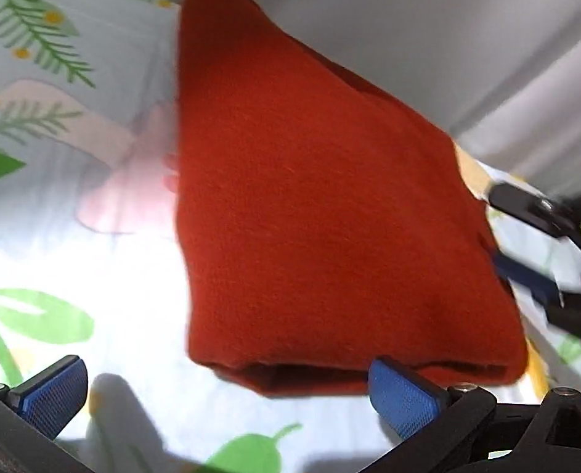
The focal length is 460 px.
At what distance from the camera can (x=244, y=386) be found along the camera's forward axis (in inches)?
6.98

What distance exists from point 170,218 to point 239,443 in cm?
10.5

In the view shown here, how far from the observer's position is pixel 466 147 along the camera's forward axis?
1.771 feet

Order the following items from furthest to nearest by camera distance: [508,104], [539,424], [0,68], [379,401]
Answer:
[508,104]
[0,68]
[379,401]
[539,424]

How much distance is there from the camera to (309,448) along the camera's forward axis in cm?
17.5

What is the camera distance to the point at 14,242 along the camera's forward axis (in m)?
0.157

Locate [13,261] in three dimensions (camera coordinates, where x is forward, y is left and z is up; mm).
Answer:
(153, 104, -9)

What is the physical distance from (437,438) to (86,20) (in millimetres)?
292

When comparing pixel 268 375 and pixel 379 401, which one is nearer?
pixel 379 401

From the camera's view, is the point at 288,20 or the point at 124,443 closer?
the point at 124,443

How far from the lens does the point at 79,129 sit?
20.5 centimetres

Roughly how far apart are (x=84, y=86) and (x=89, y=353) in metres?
0.148

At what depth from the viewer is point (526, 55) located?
1.414 feet

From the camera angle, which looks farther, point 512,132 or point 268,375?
point 512,132

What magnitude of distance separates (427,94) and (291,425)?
0.415 meters

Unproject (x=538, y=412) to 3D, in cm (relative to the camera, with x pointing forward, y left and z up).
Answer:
(8.2, -5.3, -3.6)

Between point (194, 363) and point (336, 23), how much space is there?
0.354 m

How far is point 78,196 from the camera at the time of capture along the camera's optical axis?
0.608ft

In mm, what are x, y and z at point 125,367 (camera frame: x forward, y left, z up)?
(156, 59, -48)

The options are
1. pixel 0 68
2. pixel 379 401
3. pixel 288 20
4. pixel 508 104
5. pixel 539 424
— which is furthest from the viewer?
pixel 508 104

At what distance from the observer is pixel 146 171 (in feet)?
0.706

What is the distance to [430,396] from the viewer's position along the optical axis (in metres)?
0.105

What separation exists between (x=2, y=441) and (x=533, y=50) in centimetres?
53.6
